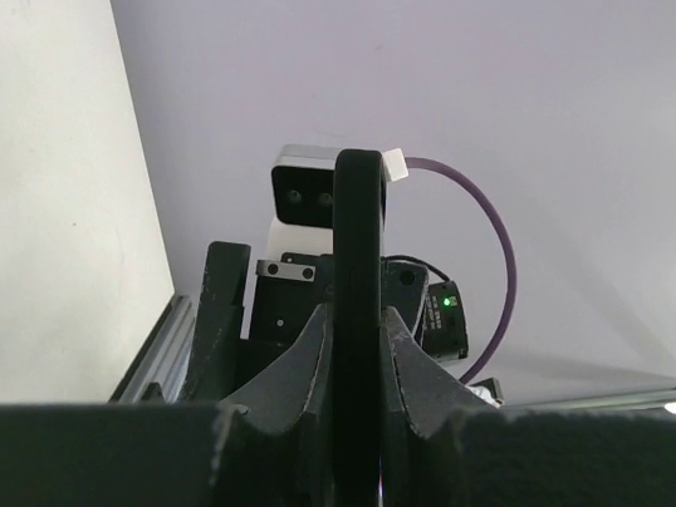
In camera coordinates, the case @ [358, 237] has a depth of 12 centimeters.
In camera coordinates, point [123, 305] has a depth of 57 centimeters.
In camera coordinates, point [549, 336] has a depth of 86 centimeters.
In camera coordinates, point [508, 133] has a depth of 72 centimeters.
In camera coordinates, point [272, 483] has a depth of 5 centimeters.
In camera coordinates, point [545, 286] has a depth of 82 centimeters.
